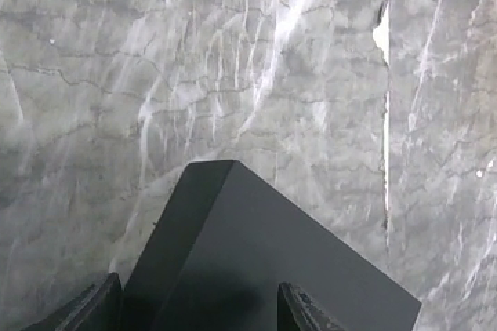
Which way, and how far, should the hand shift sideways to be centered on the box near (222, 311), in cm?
right: 0.7 centimeters
